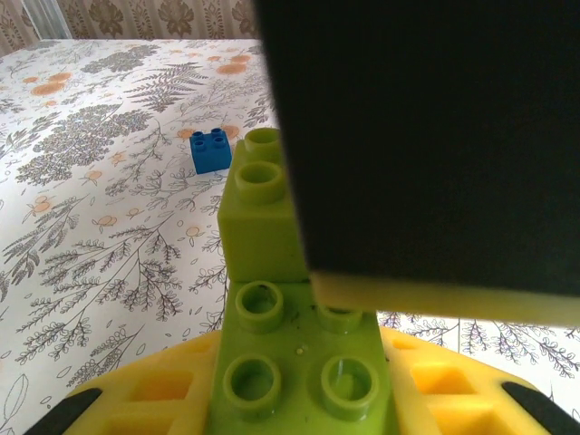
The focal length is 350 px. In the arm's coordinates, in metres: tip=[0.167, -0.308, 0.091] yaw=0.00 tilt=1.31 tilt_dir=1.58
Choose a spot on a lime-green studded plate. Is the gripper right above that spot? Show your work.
Lime-green studded plate: pixel (299, 362)
Going straight down, the gripper lands at: (299, 347)
Gap right in the image: about 0.002 m
Gap up in the image: about -0.018 m
Image right, in the arm's axes = (cos(yaw), sin(yaw)) = (cos(0.00), sin(0.00)) = (1.000, 0.000)
Image up, in the arm's axes = (-sin(yaw), cos(yaw)) = (0.000, 1.000)
Move = gap right * image right + gap up * image up = 0.002 * (1.000, 0.000) + (-0.018) * (0.000, 1.000) = (0.002, -0.018) m
Goal = tip + move = (0.167, -0.308) + (0.002, -0.018) = (0.169, -0.326) m
Distance to move = sqrt(0.002^2 + (-0.018)^2) = 0.018 m
Lined up (within 0.02 m)? 0.018 < 0.02, so yes
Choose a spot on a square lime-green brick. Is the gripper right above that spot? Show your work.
Square lime-green brick: pixel (258, 213)
Going straight down, the gripper lands at: (299, 347)
Gap right in the image: about -0.005 m
Gap up in the image: about 0.002 m
Image right, in the arm's axes = (cos(yaw), sin(yaw)) = (cos(0.00), sin(0.00)) = (1.000, 0.000)
Image up, in the arm's axes = (-sin(yaw), cos(yaw)) = (0.000, 1.000)
Move = gap right * image right + gap up * image up = -0.005 * (1.000, 0.000) + 0.002 * (0.000, 1.000) = (-0.005, 0.002) m
Goal = tip + move = (0.167, -0.308) + (-0.005, 0.002) = (0.162, -0.306) m
Distance to move = sqrt((-0.005)^2 + 0.002^2) = 0.005 m
Lined up (within 0.02 m)? 0.005 < 0.02, so yes
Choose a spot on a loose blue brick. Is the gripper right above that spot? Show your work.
Loose blue brick: pixel (209, 150)
Going straight down, the gripper lands at: (299, 347)
Gap right in the image: about -0.072 m
Gap up in the image: about 0.204 m
Image right, in the arm's axes = (cos(yaw), sin(yaw)) = (cos(0.00), sin(0.00)) = (1.000, 0.000)
Image up, in the arm's axes = (-sin(yaw), cos(yaw)) = (0.000, 1.000)
Move = gap right * image right + gap up * image up = -0.072 * (1.000, 0.000) + 0.204 * (0.000, 1.000) = (-0.072, 0.204) m
Goal = tip + move = (0.167, -0.308) + (-0.072, 0.204) = (0.095, -0.104) m
Distance to move = sqrt((-0.072)^2 + 0.204^2) = 0.216 m
Lined up (within 0.02 m)? 0.216 >= 0.02, so no
